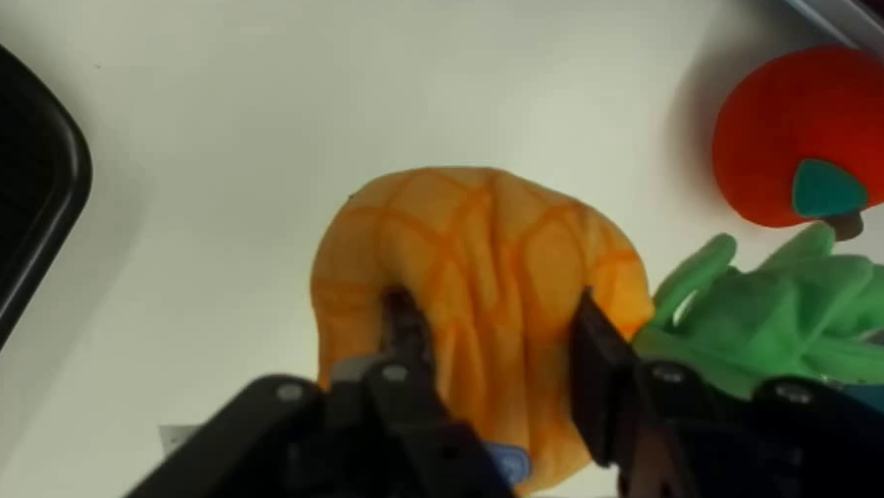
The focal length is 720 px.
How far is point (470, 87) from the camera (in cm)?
34.5
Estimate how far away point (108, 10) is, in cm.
32.1
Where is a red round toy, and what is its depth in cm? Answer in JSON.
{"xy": [811, 118], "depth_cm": 29.7}
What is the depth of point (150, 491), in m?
0.097
